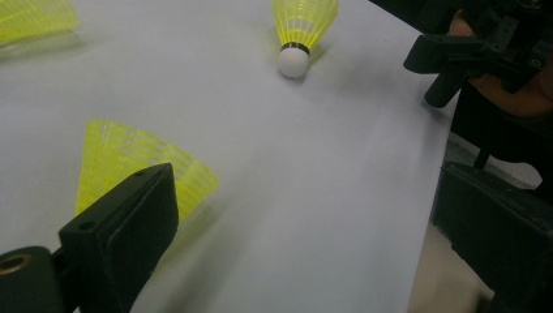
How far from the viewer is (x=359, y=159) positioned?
0.738ft

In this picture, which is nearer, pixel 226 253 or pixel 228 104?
pixel 226 253

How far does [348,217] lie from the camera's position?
0.627 ft

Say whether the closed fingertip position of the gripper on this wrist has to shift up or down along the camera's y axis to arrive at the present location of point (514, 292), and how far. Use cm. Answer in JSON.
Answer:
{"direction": "down", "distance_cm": 2.4}

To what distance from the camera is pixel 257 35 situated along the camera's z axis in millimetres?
278

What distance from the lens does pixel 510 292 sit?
6.5cm

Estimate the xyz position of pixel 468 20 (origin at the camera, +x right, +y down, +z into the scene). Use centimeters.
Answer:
(15.1, -10.7, 22.0)

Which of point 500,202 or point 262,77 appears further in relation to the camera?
point 262,77

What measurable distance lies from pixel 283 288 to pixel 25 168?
150 mm

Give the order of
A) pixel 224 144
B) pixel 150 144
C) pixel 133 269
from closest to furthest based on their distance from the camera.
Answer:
pixel 133 269 → pixel 150 144 → pixel 224 144

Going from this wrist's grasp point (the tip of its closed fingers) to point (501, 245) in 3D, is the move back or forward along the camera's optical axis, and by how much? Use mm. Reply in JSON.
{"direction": "back", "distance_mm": 46}

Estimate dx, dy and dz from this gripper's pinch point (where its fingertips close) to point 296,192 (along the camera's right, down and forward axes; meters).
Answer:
(0.004, 0.016, 0.076)

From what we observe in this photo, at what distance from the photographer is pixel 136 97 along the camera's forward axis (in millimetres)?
194

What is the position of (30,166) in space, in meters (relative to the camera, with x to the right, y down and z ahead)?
(-0.130, 0.005, 0.148)

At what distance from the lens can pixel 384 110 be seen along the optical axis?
0.895 feet

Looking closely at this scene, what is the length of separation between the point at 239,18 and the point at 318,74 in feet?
0.329

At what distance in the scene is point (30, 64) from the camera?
0.182 metres

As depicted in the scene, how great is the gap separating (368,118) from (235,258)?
17.5cm

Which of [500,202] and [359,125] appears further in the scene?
[359,125]

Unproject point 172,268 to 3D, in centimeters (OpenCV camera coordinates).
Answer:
(-5.2, 5.6, 14.1)

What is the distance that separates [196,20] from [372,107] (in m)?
0.184

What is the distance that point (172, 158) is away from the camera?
108mm

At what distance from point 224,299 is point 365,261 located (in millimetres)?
90

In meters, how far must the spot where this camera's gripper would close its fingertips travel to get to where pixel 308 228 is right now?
0.074

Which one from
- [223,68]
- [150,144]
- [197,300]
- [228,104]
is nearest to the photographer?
[150,144]

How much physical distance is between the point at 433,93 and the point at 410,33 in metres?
0.167

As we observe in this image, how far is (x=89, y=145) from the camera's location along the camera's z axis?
11.3 cm
